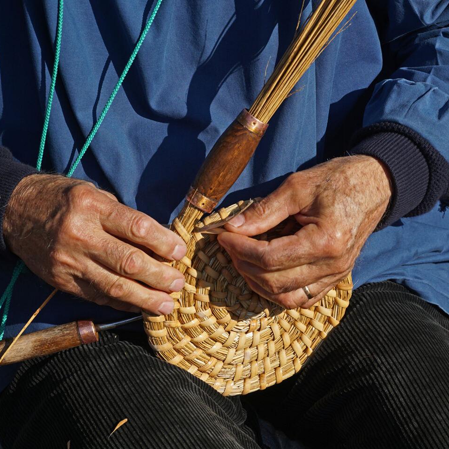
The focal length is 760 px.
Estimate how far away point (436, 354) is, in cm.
69.8
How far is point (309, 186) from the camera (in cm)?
64.8
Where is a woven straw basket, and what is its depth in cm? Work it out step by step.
Position in the image: (237, 320)
Edges: (173, 295), (314, 348)
Size in pixels = √((314 - 173)² + (348 - 295)²) = 151 px
Physical size ≈ 13.8 cm
Depth = focal length · physical size / size in pixels = 760 · 13.8 / 151 = 69.5 cm
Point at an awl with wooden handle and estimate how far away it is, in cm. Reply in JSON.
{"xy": [38, 343], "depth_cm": 65.9}
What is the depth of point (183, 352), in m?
0.681
